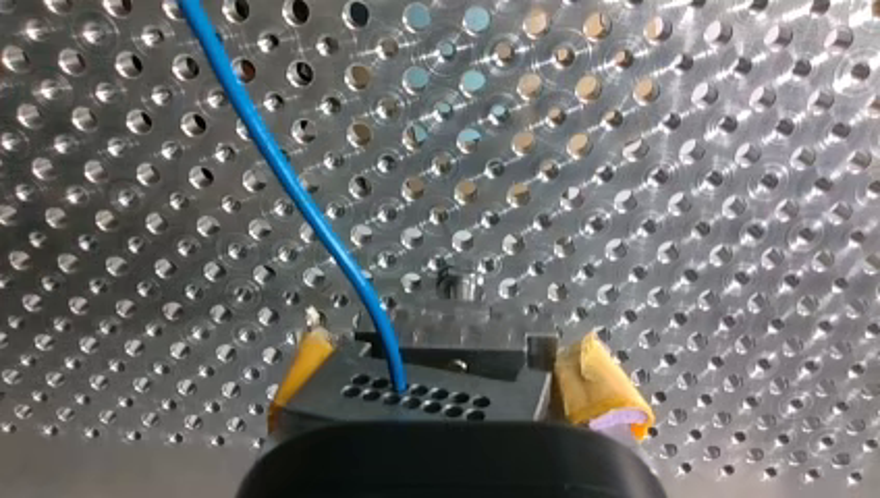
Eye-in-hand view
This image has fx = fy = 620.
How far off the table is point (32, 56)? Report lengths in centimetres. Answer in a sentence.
Point (32, 56) is 0.0 cm above the table.
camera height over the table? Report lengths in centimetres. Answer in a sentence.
The lens's height over the table is 22.4 cm.
